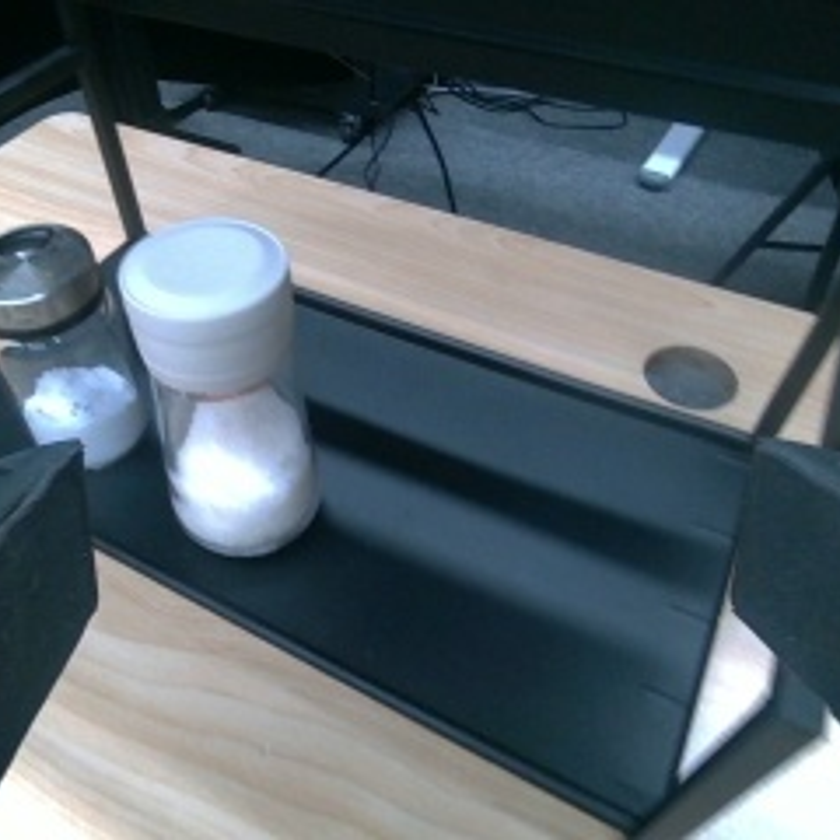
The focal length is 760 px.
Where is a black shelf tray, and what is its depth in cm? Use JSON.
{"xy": [505, 526], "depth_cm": 33.8}
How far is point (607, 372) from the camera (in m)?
0.420
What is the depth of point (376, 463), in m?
0.366
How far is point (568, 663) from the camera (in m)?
0.295
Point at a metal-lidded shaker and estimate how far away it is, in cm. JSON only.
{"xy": [47, 344], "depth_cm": 31.0}
